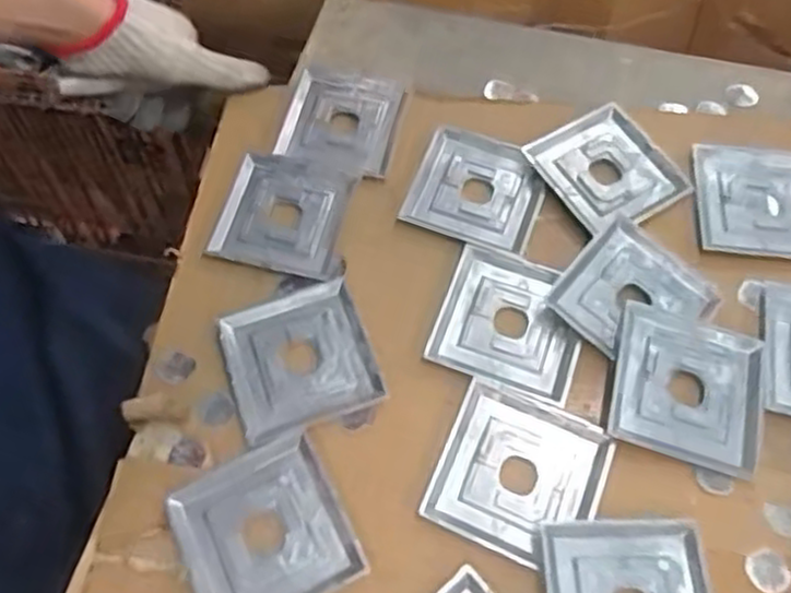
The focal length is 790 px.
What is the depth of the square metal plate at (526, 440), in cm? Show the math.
Endpoints: (444, 445), (595, 513)
Real size ≈ 9.6 cm
Size in the image = √((595 - 444)² + (513 - 445)²) = 166 px
Distance from the camera = focal length × real size / size in the image = 790 × 9.6 / 166 = 45.7 cm
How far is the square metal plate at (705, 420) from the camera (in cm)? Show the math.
Endpoints: (614, 368), (763, 413)
Real size ≈ 9.5 cm
Size in the image = √((763 - 614)² + (413 - 368)²) = 156 px
Distance from the camera = focal length × real size / size in the image = 790 × 9.5 / 156 = 48.1 cm
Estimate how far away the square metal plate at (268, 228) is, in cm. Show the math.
Endpoints: (223, 204), (339, 233)
Real size ≈ 8.5 cm
Size in the image = √((339 - 223)² + (233 - 204)²) = 120 px
Distance from the camera = focal length × real size / size in the image = 790 × 8.5 / 120 = 56.0 cm
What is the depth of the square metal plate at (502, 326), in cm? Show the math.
Endpoints: (442, 302), (580, 349)
Real size ≈ 9.4 cm
Size in the image = √((580 - 442)² + (349 - 302)²) = 146 px
Distance from the camera = focal length × real size / size in the image = 790 × 9.4 / 146 = 50.9 cm
